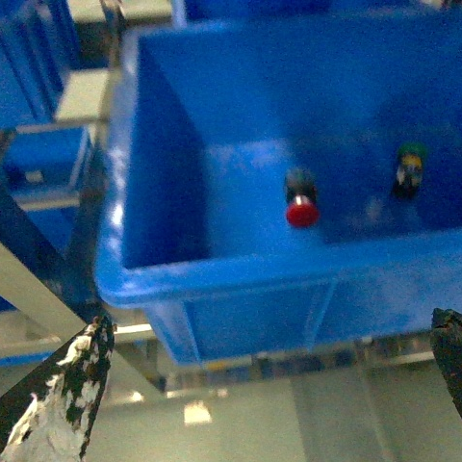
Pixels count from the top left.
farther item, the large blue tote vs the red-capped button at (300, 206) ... the red-capped button
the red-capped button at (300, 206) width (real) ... 3.8 cm
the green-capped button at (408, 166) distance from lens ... 48.4 cm
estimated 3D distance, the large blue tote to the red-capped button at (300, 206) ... 25.0 cm
